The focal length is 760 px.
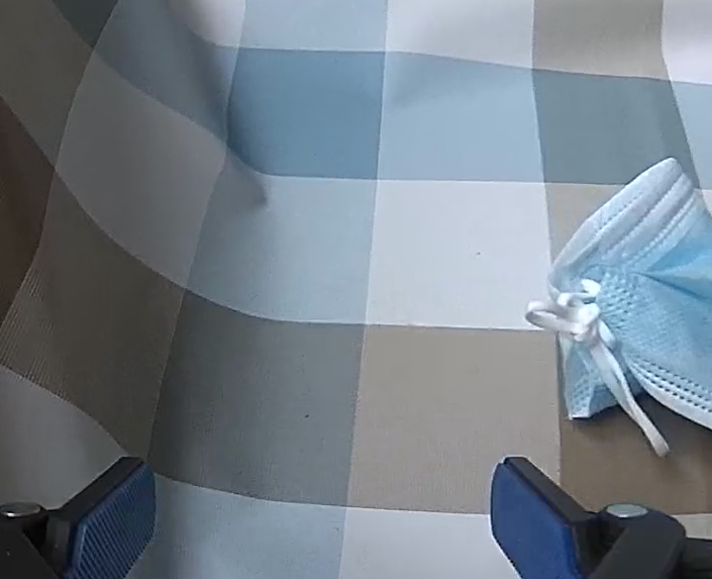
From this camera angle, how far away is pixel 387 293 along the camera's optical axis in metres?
0.250

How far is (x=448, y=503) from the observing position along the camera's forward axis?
209mm

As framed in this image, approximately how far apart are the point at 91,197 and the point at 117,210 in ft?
0.042

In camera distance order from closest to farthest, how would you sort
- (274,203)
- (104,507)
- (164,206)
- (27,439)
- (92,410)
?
(104,507)
(27,439)
(92,410)
(164,206)
(274,203)

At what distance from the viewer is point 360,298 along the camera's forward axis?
25.0 cm

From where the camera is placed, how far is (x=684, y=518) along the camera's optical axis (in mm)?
199

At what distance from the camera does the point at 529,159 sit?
276mm

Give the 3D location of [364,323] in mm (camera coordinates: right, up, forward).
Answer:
(3, -11, 244)

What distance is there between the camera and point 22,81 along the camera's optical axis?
0.190m

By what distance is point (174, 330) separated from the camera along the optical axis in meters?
0.229

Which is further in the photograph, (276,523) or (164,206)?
(164,206)

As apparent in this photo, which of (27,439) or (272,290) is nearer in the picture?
(27,439)

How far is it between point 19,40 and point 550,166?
0.189m

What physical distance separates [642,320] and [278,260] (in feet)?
0.410

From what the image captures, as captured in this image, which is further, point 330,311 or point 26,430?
point 330,311

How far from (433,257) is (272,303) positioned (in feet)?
0.187

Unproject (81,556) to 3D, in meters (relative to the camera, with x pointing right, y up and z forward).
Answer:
(-0.040, -0.039, 0.099)

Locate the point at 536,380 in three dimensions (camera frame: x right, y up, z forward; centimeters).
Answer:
(5.6, -2.8, 22.9)

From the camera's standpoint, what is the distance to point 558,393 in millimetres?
225

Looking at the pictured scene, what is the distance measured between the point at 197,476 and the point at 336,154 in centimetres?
13.3

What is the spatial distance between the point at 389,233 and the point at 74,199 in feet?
0.362

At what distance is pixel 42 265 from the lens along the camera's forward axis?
0.597ft

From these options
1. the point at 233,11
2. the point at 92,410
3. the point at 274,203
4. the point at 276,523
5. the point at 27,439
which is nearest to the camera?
the point at 27,439
